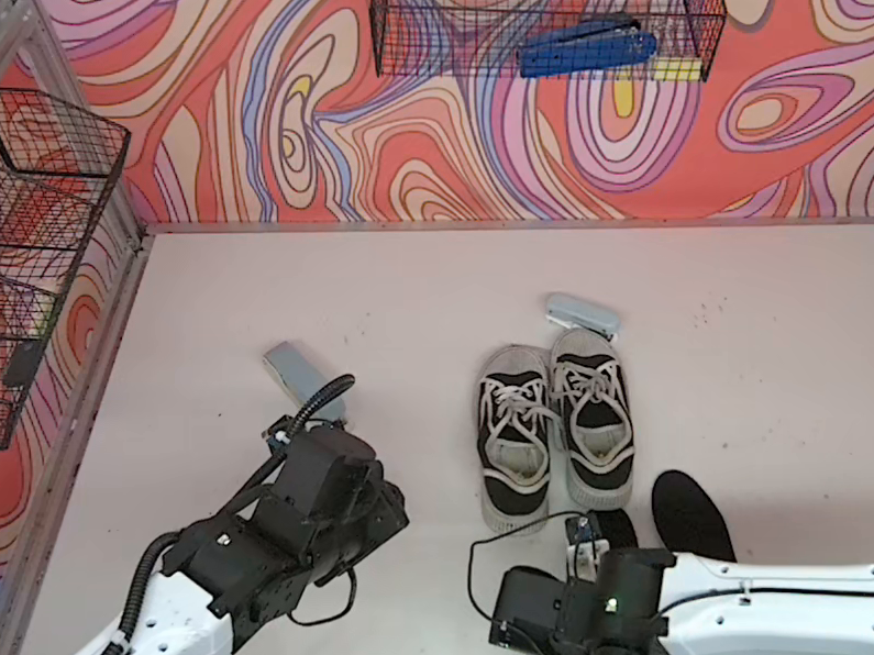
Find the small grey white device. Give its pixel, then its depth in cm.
(597, 319), 106.2 cm
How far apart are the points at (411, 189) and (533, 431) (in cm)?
46.2
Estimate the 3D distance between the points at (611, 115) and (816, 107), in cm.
28.3
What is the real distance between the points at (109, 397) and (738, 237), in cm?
93.7
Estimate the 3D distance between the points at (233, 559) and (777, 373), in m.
0.759
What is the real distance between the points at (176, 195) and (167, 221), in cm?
6.0
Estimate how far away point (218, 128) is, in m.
1.131
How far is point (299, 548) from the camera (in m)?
0.595
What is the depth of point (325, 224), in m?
1.257
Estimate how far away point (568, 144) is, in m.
1.167
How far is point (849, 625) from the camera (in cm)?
47.0
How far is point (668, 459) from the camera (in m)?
0.982
